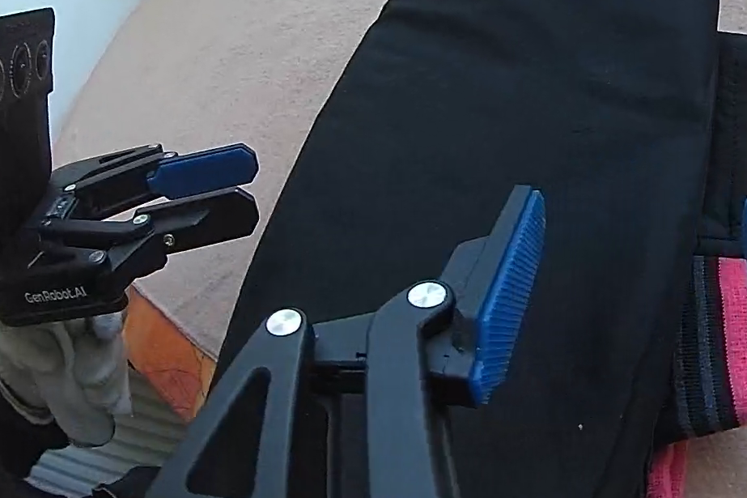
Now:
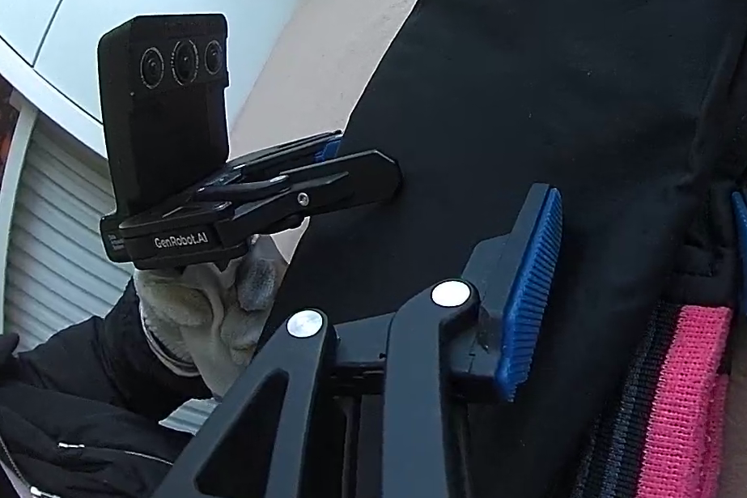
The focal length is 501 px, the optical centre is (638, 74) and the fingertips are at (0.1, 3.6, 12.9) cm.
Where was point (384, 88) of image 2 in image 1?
[359, 90]
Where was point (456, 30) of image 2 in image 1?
[446, 46]
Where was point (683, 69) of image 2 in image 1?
[685, 104]
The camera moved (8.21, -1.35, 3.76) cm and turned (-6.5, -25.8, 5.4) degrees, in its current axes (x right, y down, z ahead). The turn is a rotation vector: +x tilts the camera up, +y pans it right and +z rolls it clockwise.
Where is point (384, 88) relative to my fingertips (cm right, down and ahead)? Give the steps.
Match in image 1: (359, 90)
Lens distortion: significant, but it mostly cancels in the depth
Without the rotation = (359, 90) rotated by (6.5, 25.8, -5.4) degrees = (609, 47)
Disparity in x = 609 - 384 = 225 px
Pixels from centre = 609 - 638 = -29 px
Depth = (focal length × move right - pixels from centre × move ahead) / disparity = (501 × 8.21 - (-29) × 3.76) / 225 = (4113.21 - (-109.04)) / 225 = 4222.25 / 225 = 18.8 cm
Right of the camera ≈ -10.5 cm
Down from the camera ≈ 0.6 cm
Offset = (right, down, depth) - fingertips = (-10.5, 0.6, 18.8) - (0.1, 3.6, 12.9) = (-10.6, -3.0, 5.9) cm
Between the fingers? no
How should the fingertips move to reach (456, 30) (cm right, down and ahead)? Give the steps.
Match in image 1: (446, 46)
Lens distortion: small
Without the rotation = (446, 46) rotated by (6.5, 25.8, -5.4) degrees = (675, -2)
Disparity in x = 675 - 456 = 219 px
Pixels from centre = 675 - 638 = 37 px
Depth = (focal length × move right - pixels from centre × move ahead) / disparity = (501 × 8.21 - 37 × 3.76) / 219 = (4113.21 - 139.12) / 219 = 3974.09 / 219 = 18.1 cm
Right of the camera ≈ -6.9 cm
Down from the camera ≈ -1.7 cm
Offset = (right, down, depth) - fingertips = (-6.9, -1.7, 18.1) - (0.1, 3.6, 12.9) = (-7.0, -5.3, 5.2) cm
Between the fingers? no
